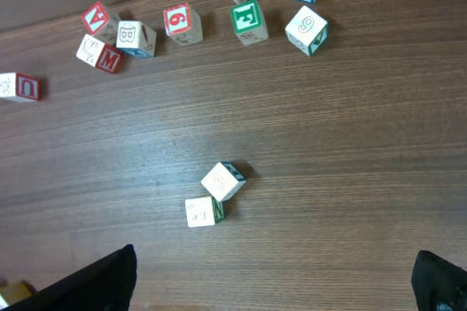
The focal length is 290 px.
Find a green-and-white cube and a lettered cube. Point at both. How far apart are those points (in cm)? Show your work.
Green-and-white cube: at (246, 14), depth ≈ 29.2 cm
Lettered cube: at (183, 27), depth ≈ 30.6 cm
Offset in the image plane ≈ 6.9 cm
Depth offset = 30.6 − 29.2 = 1.4 cm
Distance = √(offset in the image plane² + depth offset²) = √(6.9² + 1.4²) = 7.0 cm
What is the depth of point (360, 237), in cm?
29.5
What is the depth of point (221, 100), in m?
0.328
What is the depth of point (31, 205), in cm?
37.8
